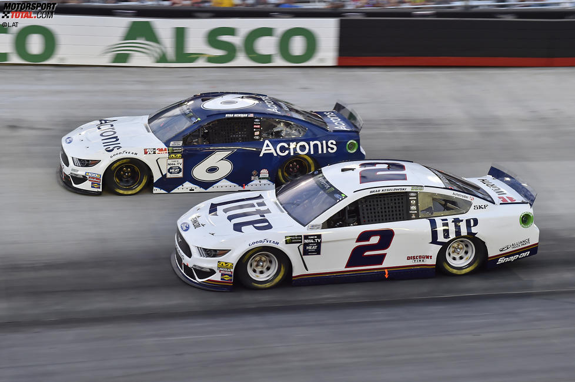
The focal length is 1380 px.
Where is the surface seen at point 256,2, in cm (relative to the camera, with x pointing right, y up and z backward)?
(-82, 491, -3575)

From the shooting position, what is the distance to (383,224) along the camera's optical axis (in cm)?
1585

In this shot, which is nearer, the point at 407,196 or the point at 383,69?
the point at 407,196

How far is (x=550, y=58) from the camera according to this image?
3647 cm

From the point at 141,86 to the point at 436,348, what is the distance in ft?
63.7

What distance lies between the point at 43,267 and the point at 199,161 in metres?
4.81

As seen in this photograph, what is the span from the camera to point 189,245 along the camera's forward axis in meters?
15.7

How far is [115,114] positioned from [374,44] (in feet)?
29.9

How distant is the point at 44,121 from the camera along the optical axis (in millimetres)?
27469

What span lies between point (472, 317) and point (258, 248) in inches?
97.6

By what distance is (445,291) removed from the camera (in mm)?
16047

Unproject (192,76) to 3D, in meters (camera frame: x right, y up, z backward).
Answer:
(-2.32, 2.81, -33.62)

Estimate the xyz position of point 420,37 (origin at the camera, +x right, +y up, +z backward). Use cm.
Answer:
(345, 397, -3562)

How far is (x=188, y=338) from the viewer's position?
13.7 meters

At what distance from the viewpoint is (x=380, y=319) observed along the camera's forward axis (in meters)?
14.7

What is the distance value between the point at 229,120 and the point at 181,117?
922 millimetres

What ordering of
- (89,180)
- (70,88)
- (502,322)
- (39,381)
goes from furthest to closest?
(70,88), (89,180), (502,322), (39,381)

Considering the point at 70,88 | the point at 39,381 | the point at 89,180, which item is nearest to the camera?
the point at 39,381

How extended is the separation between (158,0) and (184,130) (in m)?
14.8

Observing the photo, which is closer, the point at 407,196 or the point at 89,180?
the point at 407,196

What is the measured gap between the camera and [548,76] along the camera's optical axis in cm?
3522

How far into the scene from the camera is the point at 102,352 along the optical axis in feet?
43.2

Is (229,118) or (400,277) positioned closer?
(400,277)
